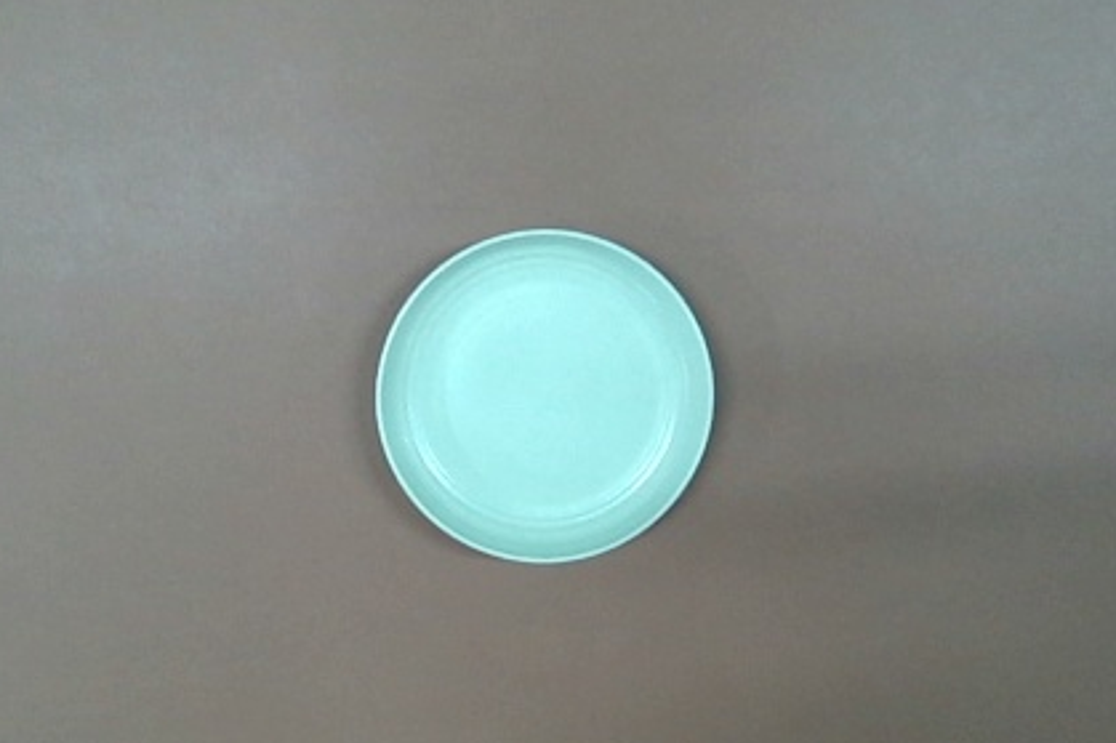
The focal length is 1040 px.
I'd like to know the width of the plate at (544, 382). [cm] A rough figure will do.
Around 20cm across.

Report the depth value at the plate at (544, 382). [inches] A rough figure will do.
Approximately 25in.

